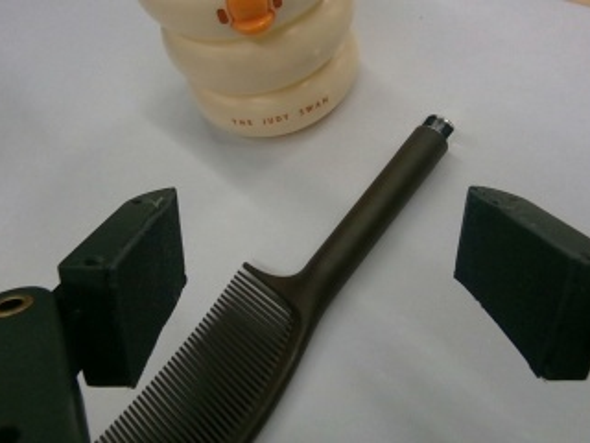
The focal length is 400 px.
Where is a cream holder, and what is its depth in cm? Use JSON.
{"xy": [264, 52], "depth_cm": 18.1}
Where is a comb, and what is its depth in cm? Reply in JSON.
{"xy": [207, 401], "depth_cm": 16.5}
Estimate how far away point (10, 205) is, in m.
0.25
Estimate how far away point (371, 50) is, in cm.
25.4
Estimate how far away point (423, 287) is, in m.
0.17
